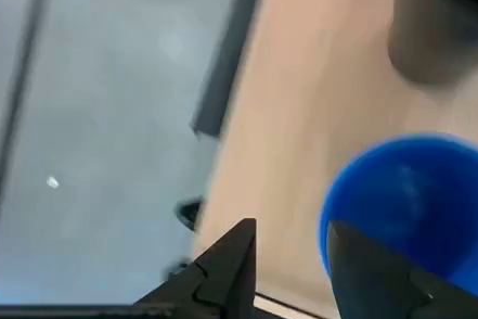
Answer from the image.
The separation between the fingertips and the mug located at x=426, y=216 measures 0.15 m.
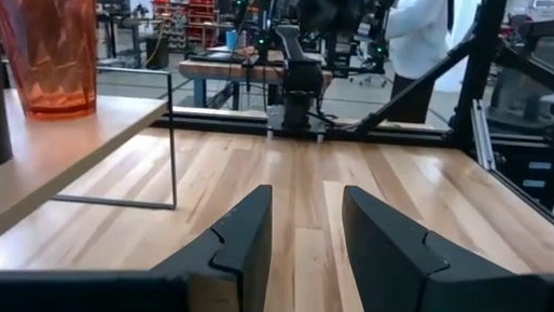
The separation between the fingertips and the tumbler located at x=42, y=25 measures 0.31 m.
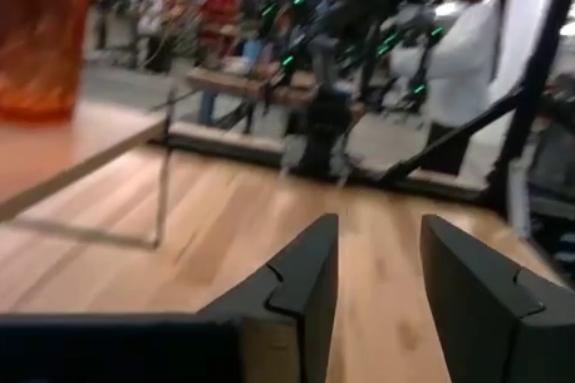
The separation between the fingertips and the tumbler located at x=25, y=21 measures 0.32 m.
